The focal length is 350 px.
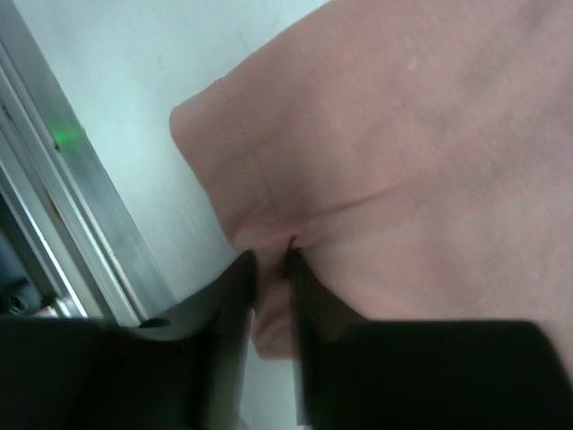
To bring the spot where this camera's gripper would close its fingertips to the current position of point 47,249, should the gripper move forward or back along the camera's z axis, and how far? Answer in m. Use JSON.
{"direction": "forward", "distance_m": 0.032}

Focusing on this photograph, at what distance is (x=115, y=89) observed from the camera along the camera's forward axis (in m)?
0.156

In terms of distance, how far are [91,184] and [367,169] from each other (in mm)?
132

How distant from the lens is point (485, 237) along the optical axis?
142 millimetres

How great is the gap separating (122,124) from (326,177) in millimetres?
96

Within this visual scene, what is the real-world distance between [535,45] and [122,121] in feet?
0.547

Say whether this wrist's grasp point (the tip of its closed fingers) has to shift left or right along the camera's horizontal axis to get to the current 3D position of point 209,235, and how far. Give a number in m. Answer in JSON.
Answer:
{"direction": "left", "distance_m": 0.030}

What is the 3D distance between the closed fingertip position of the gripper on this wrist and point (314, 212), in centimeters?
2.7

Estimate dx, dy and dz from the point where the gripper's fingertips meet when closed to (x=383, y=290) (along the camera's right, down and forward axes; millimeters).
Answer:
(49, 14, 4)

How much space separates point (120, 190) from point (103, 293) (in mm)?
59

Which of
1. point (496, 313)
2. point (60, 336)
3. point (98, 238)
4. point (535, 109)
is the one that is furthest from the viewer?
point (98, 238)

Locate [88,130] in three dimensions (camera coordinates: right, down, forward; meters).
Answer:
(-0.093, -0.042, 0.163)

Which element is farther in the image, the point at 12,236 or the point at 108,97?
the point at 12,236

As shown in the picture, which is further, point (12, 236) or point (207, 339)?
point (12, 236)

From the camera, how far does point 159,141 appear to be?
157 mm

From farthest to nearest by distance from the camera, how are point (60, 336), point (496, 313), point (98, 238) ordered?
point (98, 238) → point (496, 313) → point (60, 336)

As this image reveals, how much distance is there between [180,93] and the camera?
0.494 feet

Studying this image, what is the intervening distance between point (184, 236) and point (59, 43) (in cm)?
10.4

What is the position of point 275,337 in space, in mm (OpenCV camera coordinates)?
(-5, 55, 165)

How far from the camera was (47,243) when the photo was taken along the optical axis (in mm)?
181

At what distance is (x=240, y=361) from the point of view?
10.5 cm

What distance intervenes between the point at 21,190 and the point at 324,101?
6.23 inches

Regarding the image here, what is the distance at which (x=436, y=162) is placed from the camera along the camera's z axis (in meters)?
0.137

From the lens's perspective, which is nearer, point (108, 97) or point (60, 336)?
point (60, 336)

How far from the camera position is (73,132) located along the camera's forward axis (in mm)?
166

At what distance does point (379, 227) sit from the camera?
0.483ft

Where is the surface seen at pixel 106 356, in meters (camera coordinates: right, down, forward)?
(-0.018, 0.013, 0.034)
